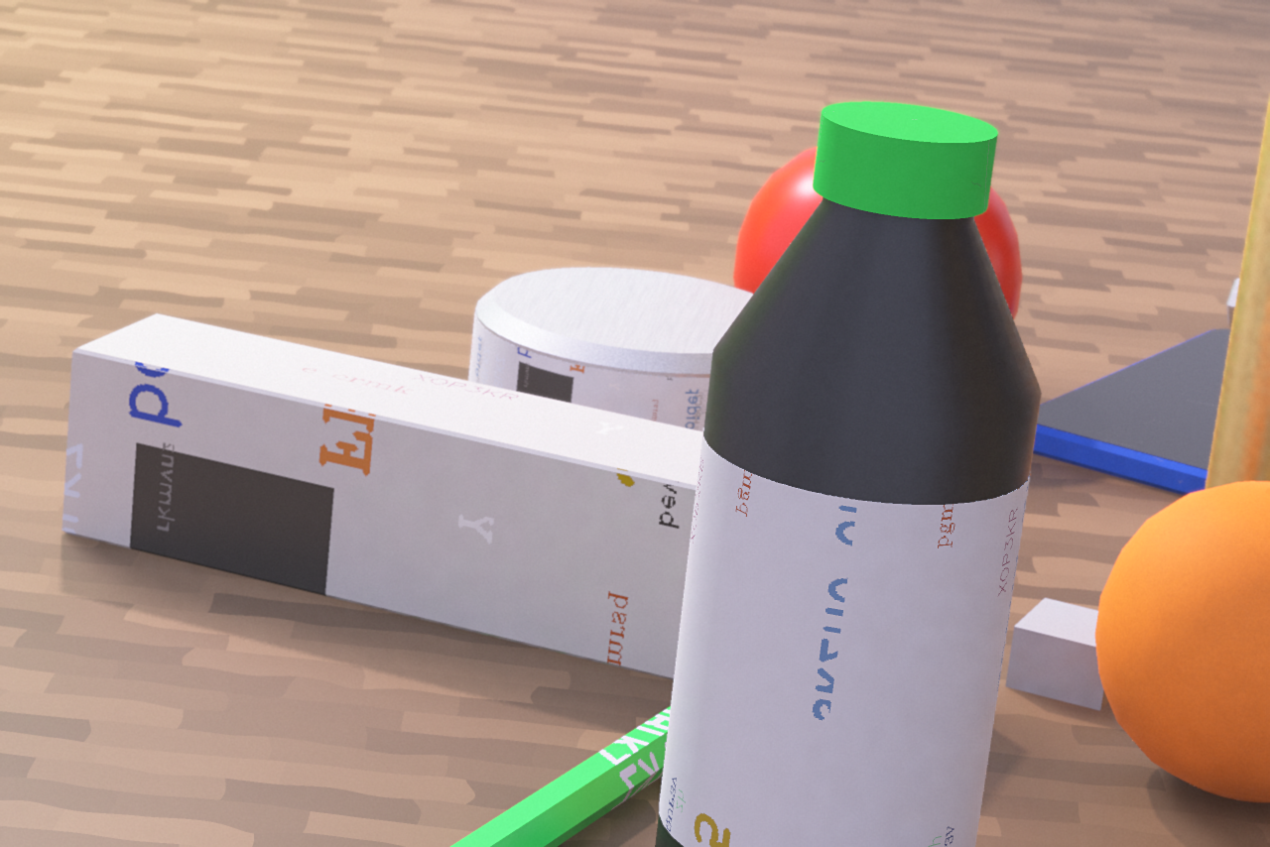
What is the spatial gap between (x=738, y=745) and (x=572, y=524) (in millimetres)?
137

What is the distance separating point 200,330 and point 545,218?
327 millimetres

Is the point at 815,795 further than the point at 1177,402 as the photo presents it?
No

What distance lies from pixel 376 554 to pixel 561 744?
0.258ft

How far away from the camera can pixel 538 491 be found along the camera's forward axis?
705mm

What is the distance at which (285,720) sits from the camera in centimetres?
66.3

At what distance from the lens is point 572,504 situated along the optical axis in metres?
0.70

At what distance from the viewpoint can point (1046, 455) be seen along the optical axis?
886 millimetres

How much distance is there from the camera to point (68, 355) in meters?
0.88

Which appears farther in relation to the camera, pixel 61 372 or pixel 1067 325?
pixel 1067 325

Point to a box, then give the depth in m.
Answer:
(386, 488), 0.719 m

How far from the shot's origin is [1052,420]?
0.89 metres

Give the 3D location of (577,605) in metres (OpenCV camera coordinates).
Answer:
(-0.012, 0.038, 0.709)

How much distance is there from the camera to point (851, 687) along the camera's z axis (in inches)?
22.29

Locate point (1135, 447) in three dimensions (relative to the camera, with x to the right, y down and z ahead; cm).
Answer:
(13.0, 0.6, 87.5)

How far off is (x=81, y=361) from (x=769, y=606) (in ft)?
0.75

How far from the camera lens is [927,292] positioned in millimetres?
557

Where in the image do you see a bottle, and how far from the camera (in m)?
[856, 512], 0.557 m

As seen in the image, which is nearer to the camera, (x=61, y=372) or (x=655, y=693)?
(x=655, y=693)
